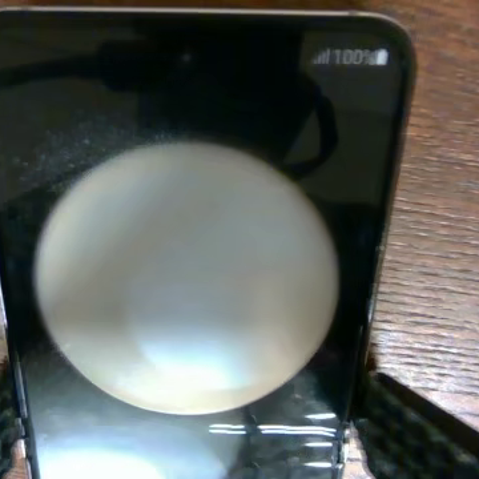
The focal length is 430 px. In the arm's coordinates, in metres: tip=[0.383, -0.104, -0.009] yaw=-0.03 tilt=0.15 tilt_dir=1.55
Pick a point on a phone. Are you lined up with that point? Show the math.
Phone: at (99, 81)
Where the gripper would land: (194, 393)
Error right in the picture ≈ -0.016 m
Error up in the picture ≈ 0.065 m
Picture right, in the arm's axes = (cos(yaw), sin(yaw)) = (cos(-0.03), sin(-0.03)) = (1.000, -0.030)
Picture up, in the arm's axes = (-sin(yaw), cos(yaw)) = (0.030, 1.000)
Move = error right × picture right + error up × picture up = -0.016 × (1.000, -0.030) + 0.065 × (0.030, 1.000) = (-0.014, 0.065) m
Target = tip + move = (0.383, -0.104) + (-0.014, 0.065) = (0.369, -0.039) m
Length of the move = √((-0.014)² + 0.065²) = 0.066 m
Lined up (within 0.02 m)? 0.066 ≥ 0.02, so no
